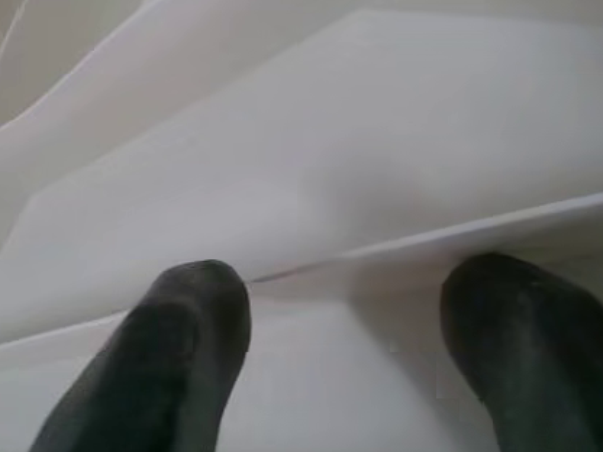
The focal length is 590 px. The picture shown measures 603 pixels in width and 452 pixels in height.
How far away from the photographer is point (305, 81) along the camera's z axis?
13.8 cm

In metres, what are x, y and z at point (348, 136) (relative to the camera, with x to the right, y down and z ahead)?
(0.010, -0.019, 0.129)

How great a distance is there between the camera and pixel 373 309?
0.380 ft

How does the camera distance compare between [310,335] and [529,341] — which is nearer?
[529,341]

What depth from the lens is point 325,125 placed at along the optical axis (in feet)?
0.438

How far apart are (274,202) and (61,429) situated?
8.2 cm

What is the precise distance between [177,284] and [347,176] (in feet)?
0.174

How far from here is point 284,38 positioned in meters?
0.139

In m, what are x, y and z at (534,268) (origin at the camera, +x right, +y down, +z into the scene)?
(0.033, 0.006, 0.084)

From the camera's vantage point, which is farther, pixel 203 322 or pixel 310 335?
pixel 310 335

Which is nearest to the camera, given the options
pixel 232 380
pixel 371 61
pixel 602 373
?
pixel 602 373

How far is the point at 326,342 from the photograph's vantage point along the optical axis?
12.0 cm

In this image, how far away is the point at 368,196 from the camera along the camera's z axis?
0.121 m

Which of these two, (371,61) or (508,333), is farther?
(371,61)

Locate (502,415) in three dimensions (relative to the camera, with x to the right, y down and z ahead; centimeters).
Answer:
(2.7, 2.6, 8.0)

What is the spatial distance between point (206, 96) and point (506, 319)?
0.335 feet

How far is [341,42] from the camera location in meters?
0.134

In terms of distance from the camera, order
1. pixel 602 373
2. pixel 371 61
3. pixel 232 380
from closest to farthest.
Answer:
1. pixel 602 373
2. pixel 232 380
3. pixel 371 61

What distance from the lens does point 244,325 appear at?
96mm

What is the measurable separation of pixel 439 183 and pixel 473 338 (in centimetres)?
3.5

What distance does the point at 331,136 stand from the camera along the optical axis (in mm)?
132
